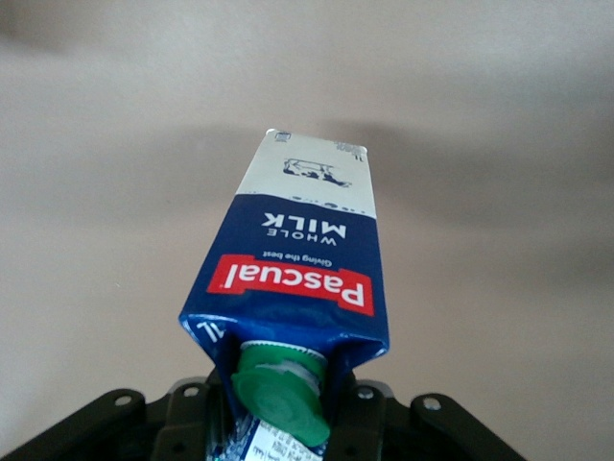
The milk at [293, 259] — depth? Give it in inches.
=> roughly 4.9 inches
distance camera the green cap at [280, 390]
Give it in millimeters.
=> roughly 105 millimeters
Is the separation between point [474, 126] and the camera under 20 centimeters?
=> no
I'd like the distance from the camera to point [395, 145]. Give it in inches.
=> roughly 16.6 inches
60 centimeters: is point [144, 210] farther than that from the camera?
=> no
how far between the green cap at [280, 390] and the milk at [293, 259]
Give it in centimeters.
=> roughly 4.1 centimeters
